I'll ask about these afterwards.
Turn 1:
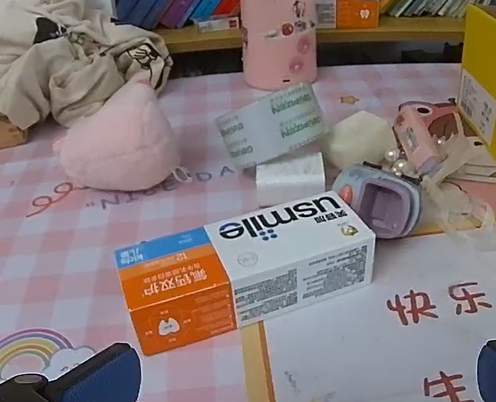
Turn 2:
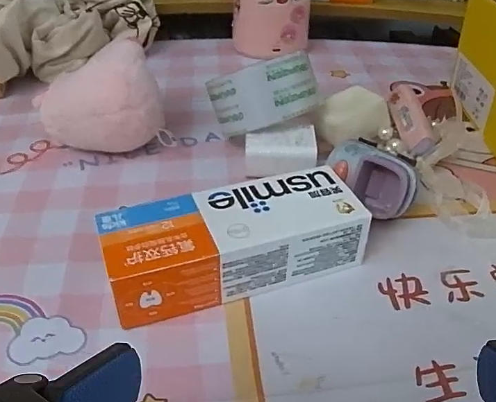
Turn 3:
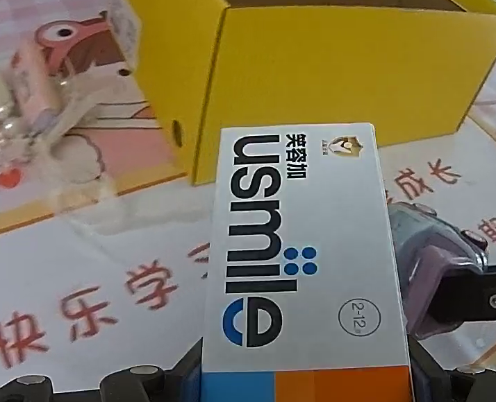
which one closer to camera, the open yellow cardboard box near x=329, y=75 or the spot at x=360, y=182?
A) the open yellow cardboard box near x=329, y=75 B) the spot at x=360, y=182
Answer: B)
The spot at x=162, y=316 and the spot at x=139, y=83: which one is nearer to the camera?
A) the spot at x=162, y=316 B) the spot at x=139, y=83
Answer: A)
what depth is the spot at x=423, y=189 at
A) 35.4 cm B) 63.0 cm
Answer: A)
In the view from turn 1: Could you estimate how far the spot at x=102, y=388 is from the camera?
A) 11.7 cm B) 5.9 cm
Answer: A)
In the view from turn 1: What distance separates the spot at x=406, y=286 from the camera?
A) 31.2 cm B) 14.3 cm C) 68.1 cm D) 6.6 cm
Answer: A)
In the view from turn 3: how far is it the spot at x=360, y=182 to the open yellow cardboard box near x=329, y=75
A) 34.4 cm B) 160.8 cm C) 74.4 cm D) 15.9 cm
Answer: D)
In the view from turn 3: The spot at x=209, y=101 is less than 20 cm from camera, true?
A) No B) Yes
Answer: A)
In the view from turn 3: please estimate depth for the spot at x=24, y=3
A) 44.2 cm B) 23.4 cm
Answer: A)
